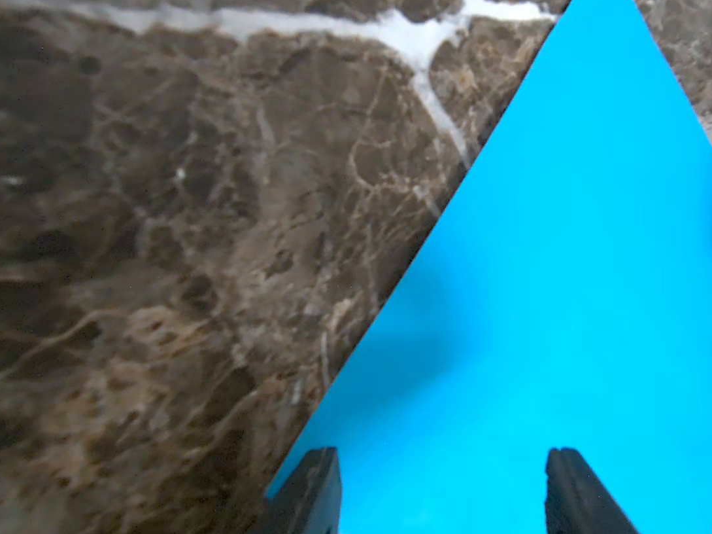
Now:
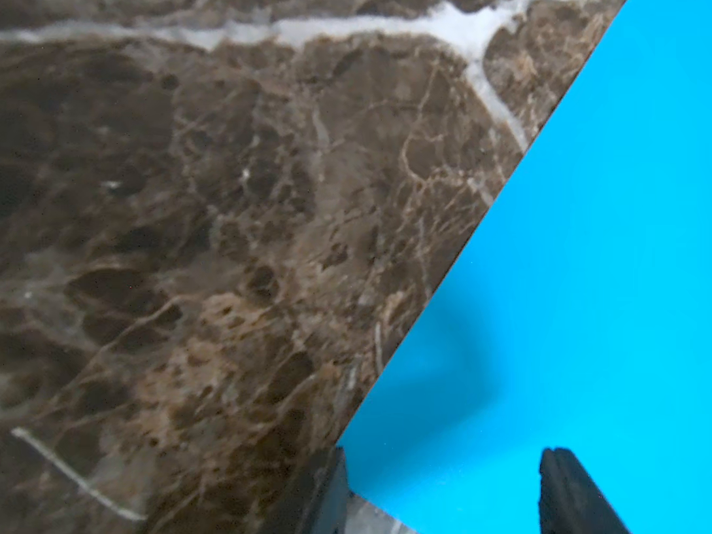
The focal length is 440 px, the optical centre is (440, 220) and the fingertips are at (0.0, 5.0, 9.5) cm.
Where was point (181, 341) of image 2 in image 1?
[100, 363]
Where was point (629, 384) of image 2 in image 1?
[554, 379]
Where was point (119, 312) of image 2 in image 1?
[19, 332]
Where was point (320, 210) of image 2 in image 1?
[264, 215]
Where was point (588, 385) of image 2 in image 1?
[521, 383]
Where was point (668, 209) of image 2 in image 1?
[587, 217]
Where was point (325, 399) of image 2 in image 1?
[268, 416]
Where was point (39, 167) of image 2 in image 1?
out of view
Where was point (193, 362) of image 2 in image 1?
[114, 385]
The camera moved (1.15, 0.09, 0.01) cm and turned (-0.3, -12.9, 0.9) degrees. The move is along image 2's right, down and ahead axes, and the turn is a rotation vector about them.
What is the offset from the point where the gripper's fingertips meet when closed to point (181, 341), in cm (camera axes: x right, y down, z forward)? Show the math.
Same point in image 1: (100, 363)
Lens distortion: small
Without the rotation = (100, 363) rotated by (0.3, 12.9, -0.9) degrees = (239, 346)
Parallax in x = 239 - 181 = 58 px
Pixels from centre = 239 - 440 = -201 px
Depth = (focal length · move right - pixels from centre · move ahead) / parallax = (440 · 1.15 - (-201) · 0.01) / 58 = (506 - (-2.01)) / 58 = 508.01 / 58 = 8.8 cm
Right of the camera = (x - centre x) · depth / focal length = (181 - 440) · 8.8 / 440 = -5.2 cm
Down from the camera = (y - centre y) · depth / focal length = (341 - 220) · 8.8 / 440 = 2.4 cm
Offset = (right, down, depth) - fingertips = (-5.2, 2.4, 8.8) - (0.0, 5.0, 9.5) = (-5.2, -2.6, -0.7) cm
If I closed now, would that point be between the fingertips? no
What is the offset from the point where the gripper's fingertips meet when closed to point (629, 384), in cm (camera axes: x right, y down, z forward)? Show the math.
Same point in image 1: (554, 379)
Lens distortion: small
Without the rotation = (554, 379) rotated by (0.3, 12.9, -0.9) degrees = (671, 388)
Parallax in x = 671 - 629 = 42 px
Pixels from centre = 671 - 440 = 231 px
Depth = (focal length · move right - pixels from centre · move ahead) / parallax = (440 · 1.15 - 231 · 0.01) / 42 = (506 - 2.31) / 42 = 503.69 / 42 = 12.0 cm
Right of the camera ≈ 5.2 cm
Down from the camera ≈ 4.2 cm
Offset = (right, down, depth) - fingertips = (5.2, 4.2, 12.0) - (0.0, 5.0, 9.5) = (5.2, -0.8, 2.5) cm
If I closed now, would that point be between the fingertips? no
